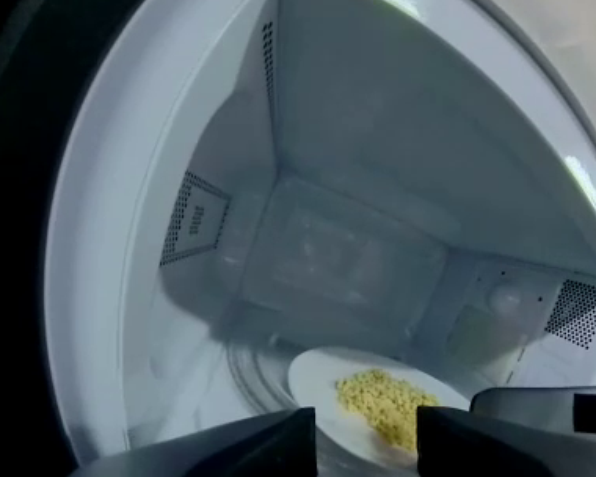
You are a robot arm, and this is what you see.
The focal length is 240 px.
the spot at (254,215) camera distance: 30 cm
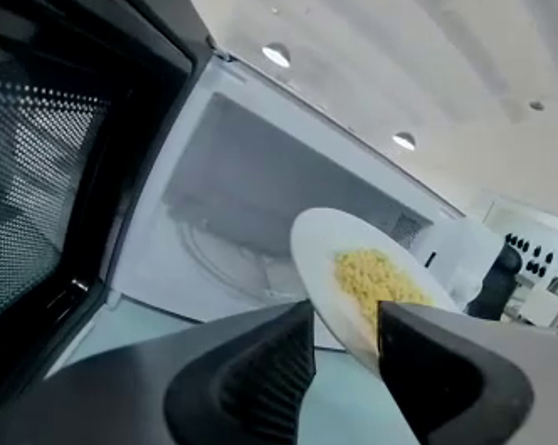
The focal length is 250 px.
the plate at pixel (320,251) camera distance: 15 cm
